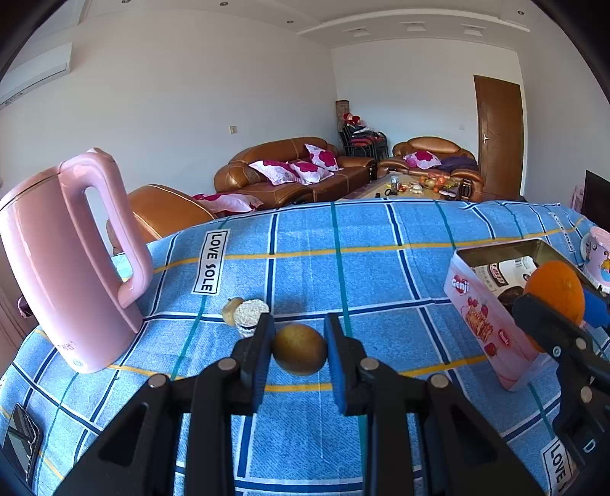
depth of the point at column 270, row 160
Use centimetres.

It's roughly 240.6 cm from the lens.

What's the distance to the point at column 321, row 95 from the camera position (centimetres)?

About 324.8 cm from the camera.

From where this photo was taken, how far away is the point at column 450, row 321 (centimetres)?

The camera is 18.6 cm from the point at column 450, row 321.

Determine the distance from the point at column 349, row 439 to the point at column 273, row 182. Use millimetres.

Straight line: 2115 mm.

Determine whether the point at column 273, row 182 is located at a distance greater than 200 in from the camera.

nope

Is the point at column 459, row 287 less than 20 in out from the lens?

yep

